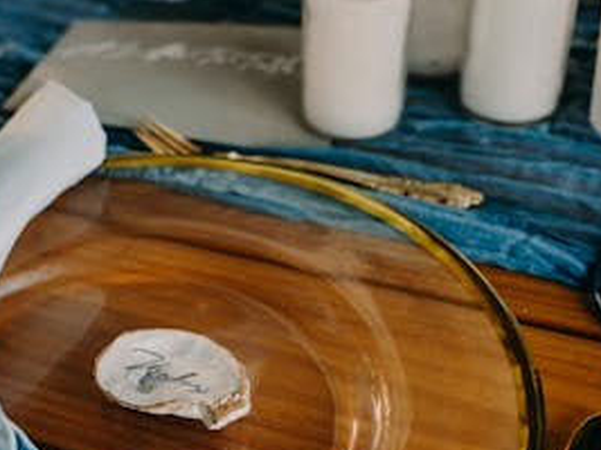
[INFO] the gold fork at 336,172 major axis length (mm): 187
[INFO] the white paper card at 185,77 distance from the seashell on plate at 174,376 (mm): 279
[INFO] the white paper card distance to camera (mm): 938
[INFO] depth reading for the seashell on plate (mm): 710
